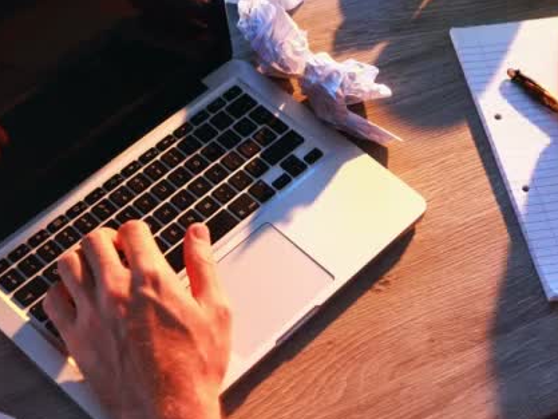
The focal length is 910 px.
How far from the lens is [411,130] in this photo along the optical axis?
0.91 metres

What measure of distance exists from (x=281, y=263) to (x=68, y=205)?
0.20 m

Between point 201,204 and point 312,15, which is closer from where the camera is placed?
point 201,204

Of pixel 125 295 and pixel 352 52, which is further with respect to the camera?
pixel 352 52

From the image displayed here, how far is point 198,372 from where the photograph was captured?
29.2 inches

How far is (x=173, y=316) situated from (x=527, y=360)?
0.30 m

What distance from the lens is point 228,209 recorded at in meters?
0.84

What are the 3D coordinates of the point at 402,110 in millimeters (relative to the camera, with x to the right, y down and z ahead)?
(126, -101, 929)

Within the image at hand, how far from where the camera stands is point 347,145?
883mm

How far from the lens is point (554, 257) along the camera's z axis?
0.82 m

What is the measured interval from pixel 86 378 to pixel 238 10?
0.42 metres

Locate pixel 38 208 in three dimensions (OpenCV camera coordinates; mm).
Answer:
(-217, -1, 833)

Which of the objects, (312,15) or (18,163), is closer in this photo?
(18,163)

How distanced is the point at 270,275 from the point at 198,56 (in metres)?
0.24

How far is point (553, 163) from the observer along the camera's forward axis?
34.7 inches

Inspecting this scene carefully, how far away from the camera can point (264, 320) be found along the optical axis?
78 cm

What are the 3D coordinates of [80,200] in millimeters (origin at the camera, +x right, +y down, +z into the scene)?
(-181, -9, 843)

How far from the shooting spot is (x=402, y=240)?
0.84 m

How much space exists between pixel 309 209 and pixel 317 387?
169mm

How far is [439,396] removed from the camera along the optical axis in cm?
76

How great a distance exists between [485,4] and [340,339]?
443 millimetres
